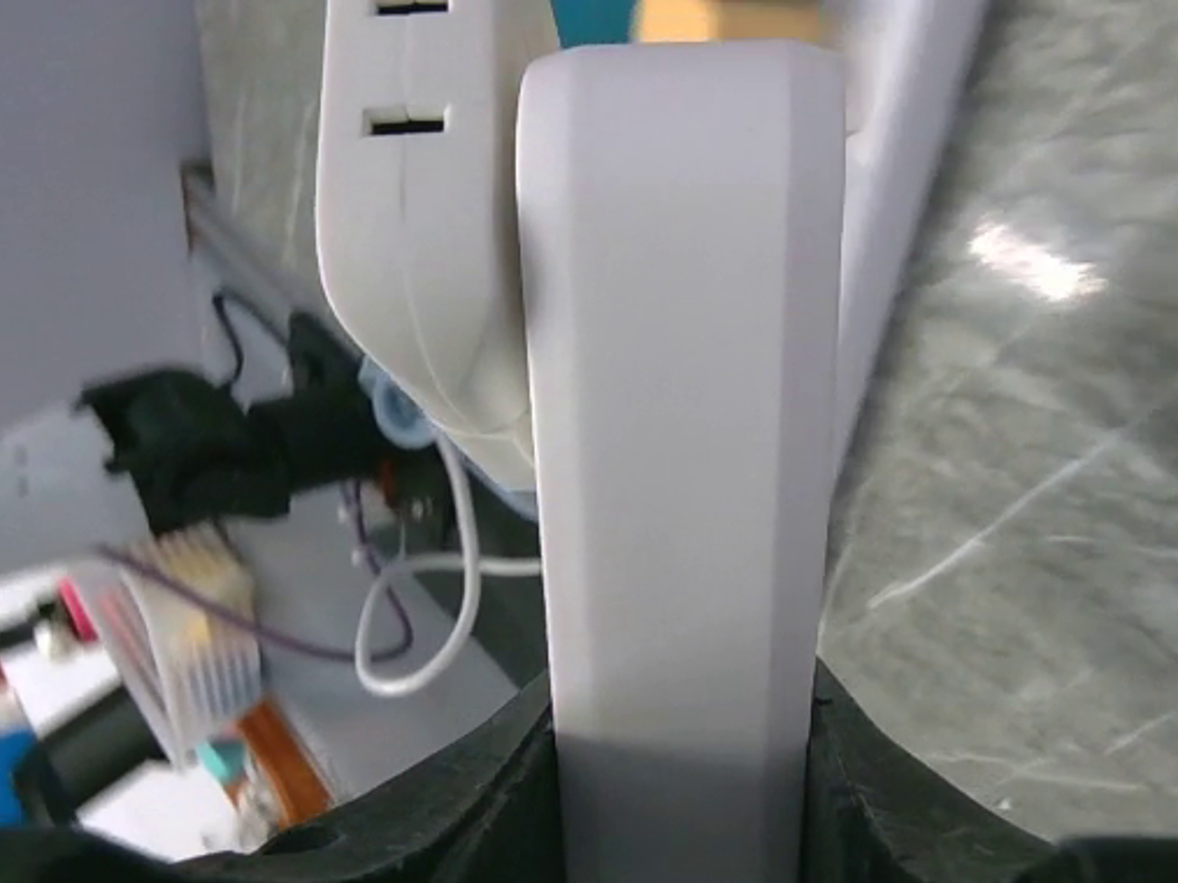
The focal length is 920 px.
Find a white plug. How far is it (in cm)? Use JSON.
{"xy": [414, 198], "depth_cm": 8.2}
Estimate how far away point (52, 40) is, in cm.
59.6
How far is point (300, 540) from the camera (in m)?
0.76
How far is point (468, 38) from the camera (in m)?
0.08
